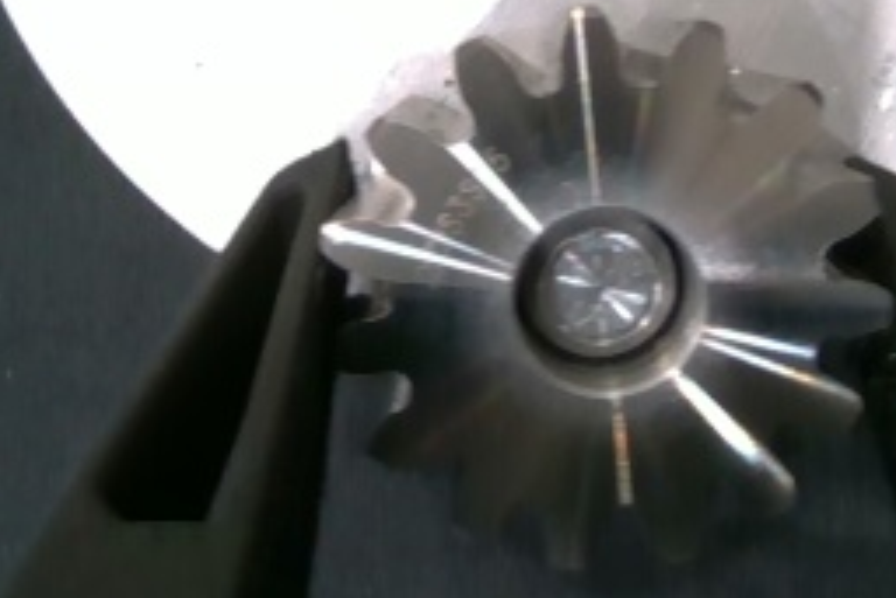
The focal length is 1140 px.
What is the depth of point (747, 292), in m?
0.10
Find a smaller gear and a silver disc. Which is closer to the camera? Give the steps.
Smaller gear: at (589, 229), depth ≈ 9.9 cm
Silver disc: at (239, 1), depth ≈ 12.4 cm
Compare the depths: 9.9 < 12.4
Closer: smaller gear
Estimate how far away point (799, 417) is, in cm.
10.0
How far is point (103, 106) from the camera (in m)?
0.13
